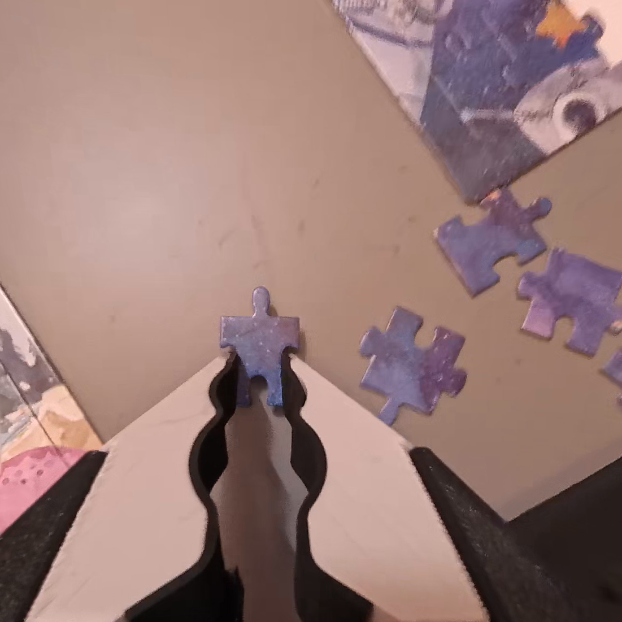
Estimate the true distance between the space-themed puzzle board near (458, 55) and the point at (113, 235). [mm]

141 mm

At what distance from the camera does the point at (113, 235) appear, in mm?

168 mm

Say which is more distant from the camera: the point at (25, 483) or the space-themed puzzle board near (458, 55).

the space-themed puzzle board near (458, 55)

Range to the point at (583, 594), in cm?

13.3 cm

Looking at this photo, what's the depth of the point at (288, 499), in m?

0.150 m

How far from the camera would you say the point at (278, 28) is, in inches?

7.5 in

